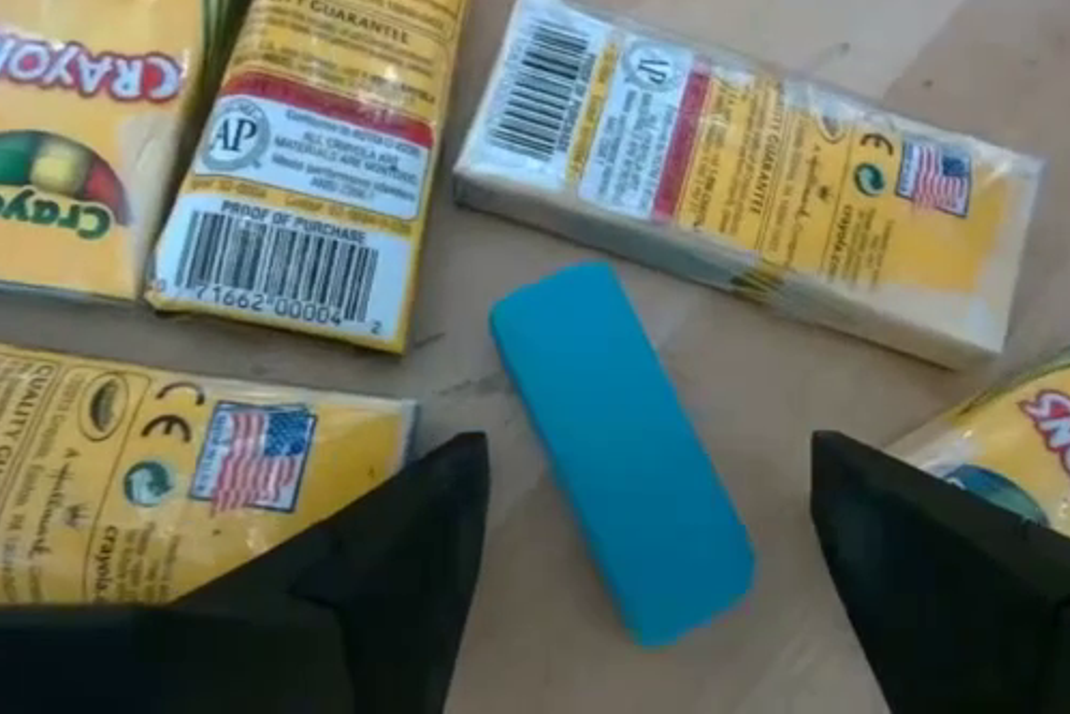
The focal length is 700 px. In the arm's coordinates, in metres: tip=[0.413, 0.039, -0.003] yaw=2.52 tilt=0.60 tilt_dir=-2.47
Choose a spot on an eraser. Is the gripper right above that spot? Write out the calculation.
Eraser: at (619, 450)
Going straight down, the gripper lands at: (643, 455)
Error right in the picture: about -0.007 m
Error up in the picture: about 0.000 m
Picture right, in the arm's axes = (cos(yaw), sin(yaw)) = (cos(2.52), sin(2.52)) = (-0.813, 0.582)
Picture up, in the arm's axes = (-sin(yaw), cos(yaw)) = (-0.582, -0.813)
Move = error right * picture right + error up * picture up = -0.007 * (-0.813, 0.582) + 0.000 * (-0.582, -0.813) = (0.006, -0.004) m
New position = tip + move = (0.413, 0.039) + (0.006, -0.004) = (0.419, 0.035) m
Length of the move = sqrt(0.006^2 + (-0.004)^2) = 0.007 m
Lined up (within 0.02 m)? 0.007 < 0.02, so yes
